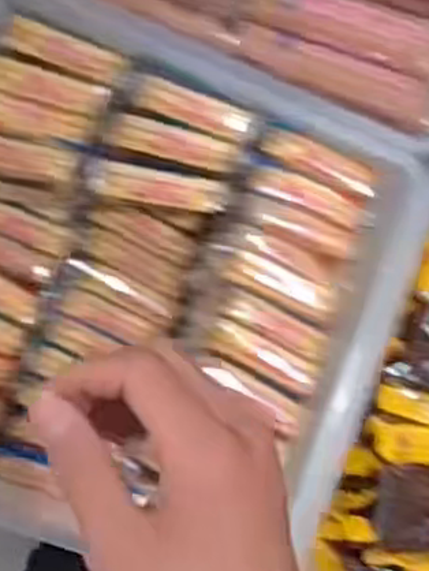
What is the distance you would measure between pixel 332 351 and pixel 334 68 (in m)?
0.170

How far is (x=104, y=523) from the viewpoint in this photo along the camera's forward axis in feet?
1.038

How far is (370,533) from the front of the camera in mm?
615

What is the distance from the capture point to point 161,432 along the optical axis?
318 mm

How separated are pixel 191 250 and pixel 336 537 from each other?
0.214 m

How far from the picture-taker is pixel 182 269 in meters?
0.617

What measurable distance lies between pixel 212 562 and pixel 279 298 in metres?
0.274

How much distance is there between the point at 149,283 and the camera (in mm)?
621

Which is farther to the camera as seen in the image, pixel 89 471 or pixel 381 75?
pixel 381 75

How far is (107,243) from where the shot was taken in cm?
62.5

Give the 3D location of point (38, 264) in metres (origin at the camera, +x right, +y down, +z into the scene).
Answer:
(-0.116, -0.013, 0.623)

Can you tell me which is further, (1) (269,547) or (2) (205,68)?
(2) (205,68)

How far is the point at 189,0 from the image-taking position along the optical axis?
0.568 metres

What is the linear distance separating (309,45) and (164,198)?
125 mm

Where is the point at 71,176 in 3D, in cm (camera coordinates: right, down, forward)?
(-8.6, -6.5, 57.1)

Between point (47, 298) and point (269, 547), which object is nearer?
point (269, 547)

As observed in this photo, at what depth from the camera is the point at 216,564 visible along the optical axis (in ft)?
1.031

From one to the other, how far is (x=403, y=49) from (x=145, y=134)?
0.162 meters

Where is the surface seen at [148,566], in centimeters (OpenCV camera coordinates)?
(-2.3, 9.6, 31.4)

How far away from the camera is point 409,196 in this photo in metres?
0.587

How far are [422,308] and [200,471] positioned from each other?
14.34 inches
